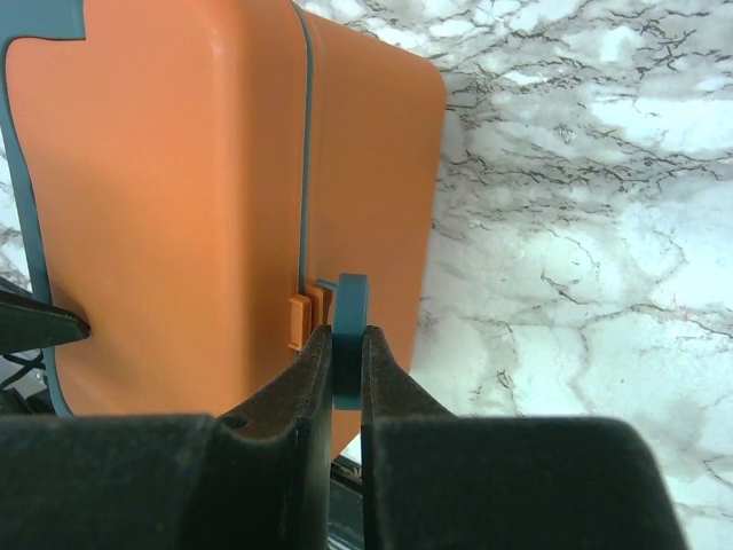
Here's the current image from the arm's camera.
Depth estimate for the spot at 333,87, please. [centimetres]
15.4 cm.
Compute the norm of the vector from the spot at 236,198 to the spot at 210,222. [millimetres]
13 mm.
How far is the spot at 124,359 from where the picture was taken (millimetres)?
191 mm.
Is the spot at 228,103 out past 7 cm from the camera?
Yes.
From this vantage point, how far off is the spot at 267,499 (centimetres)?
5.3 cm.
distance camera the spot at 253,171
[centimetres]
13.3 cm.
